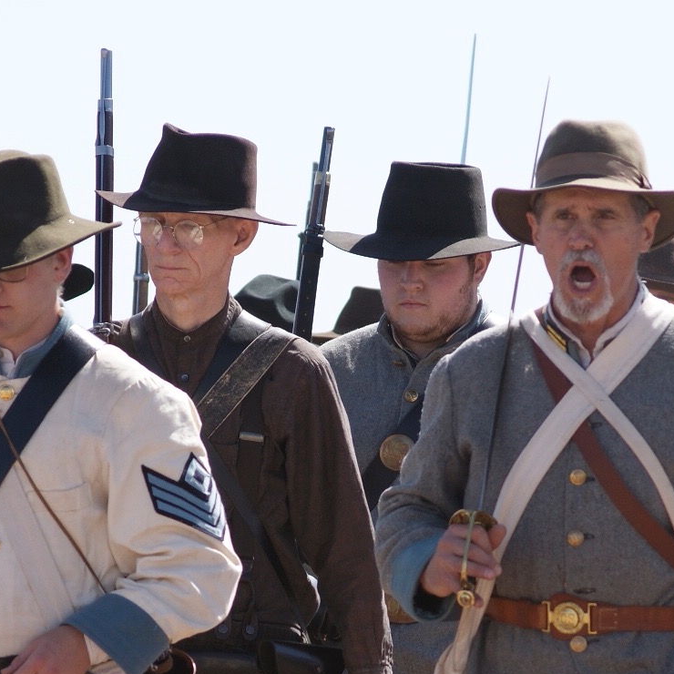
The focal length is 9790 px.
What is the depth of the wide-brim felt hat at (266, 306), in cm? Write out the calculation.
Endpoints: (235, 296), (297, 296)
Actual span ≈ 12.7 cm
Span in pixels = 297 - 235 = 62 px
Distance from the camera = focal length · actual span / span in pixels = 9790 · 12.7 / 62 = 2005.4 cm
